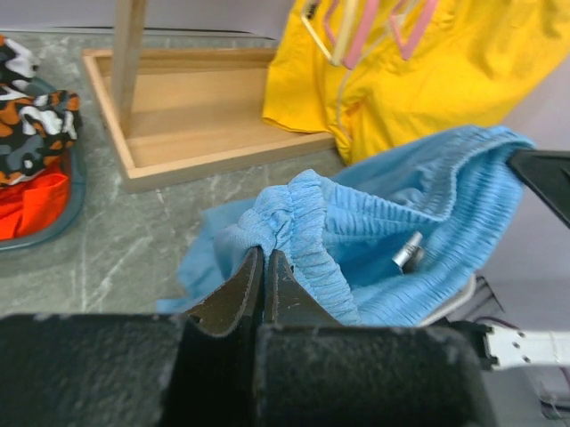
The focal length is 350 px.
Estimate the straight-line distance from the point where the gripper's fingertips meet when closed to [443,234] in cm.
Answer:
18.4

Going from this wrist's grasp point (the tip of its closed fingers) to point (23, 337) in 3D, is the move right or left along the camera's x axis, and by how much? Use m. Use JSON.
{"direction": "left", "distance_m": 0.018}

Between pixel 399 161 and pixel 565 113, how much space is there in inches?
21.33

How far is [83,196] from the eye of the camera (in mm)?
434

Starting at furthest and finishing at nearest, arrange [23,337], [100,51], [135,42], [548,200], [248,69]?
1. [248,69]
2. [100,51]
3. [135,42]
4. [548,200]
5. [23,337]

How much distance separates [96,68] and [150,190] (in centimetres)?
20.6

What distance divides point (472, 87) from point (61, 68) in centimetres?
66.0

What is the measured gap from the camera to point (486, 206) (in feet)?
0.881

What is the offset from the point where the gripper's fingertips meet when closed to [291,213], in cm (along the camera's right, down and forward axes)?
(1.0, -1.9, 1.1)

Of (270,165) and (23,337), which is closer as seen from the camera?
(23,337)

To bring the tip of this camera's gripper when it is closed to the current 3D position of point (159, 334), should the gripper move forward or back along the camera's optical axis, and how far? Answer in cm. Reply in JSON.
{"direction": "back", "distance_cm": 11.6}

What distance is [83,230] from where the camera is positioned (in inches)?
19.40

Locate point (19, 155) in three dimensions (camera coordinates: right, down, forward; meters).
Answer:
(-0.306, -0.070, 0.398)

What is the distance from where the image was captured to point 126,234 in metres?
0.517

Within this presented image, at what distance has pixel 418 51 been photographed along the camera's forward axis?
55.9 centimetres

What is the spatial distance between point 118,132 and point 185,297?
0.868ft

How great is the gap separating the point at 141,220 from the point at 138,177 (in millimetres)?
70

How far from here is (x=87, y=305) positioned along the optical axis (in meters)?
0.460

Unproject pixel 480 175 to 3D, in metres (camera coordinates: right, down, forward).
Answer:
(0.156, -0.032, 0.274)

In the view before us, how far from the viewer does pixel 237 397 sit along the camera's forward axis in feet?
0.206

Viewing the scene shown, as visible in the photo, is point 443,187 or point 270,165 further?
point 270,165

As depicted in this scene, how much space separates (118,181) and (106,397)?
571mm

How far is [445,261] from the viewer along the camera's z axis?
0.268 m

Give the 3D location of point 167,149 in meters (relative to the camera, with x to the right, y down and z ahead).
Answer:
(-0.198, -0.113, 0.594)

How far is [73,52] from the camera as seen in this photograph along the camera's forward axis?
593 millimetres

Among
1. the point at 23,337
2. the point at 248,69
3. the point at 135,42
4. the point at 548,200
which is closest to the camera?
the point at 23,337

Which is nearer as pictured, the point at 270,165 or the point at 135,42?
the point at 135,42
